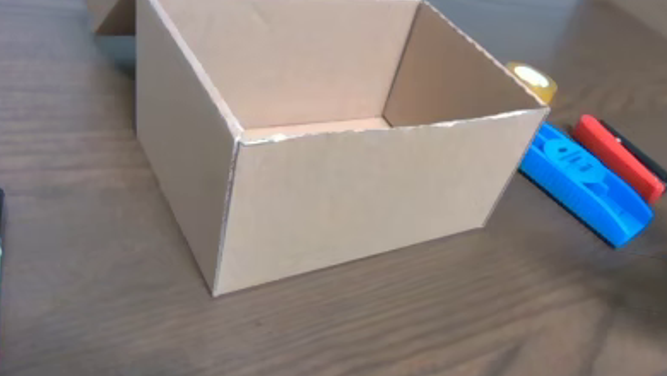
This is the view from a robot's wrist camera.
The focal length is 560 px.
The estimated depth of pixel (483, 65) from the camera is 13.9 inches.
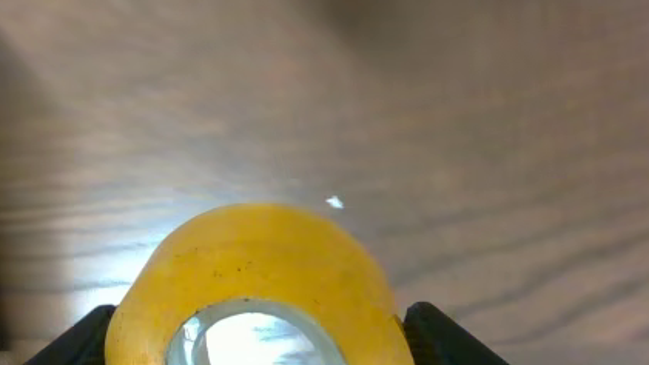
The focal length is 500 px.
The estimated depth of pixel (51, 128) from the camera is 8.4 inches.
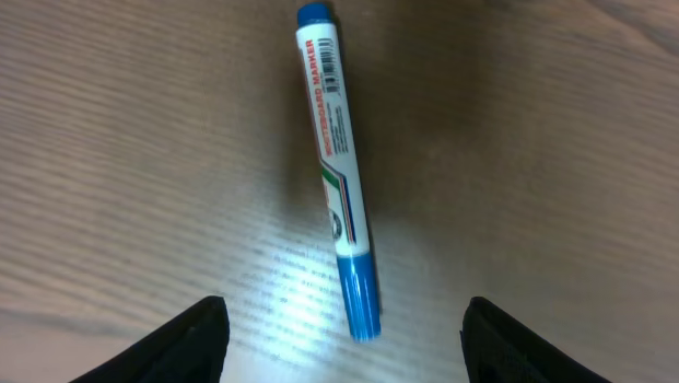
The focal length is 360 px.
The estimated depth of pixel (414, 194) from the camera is 6.2 inches.
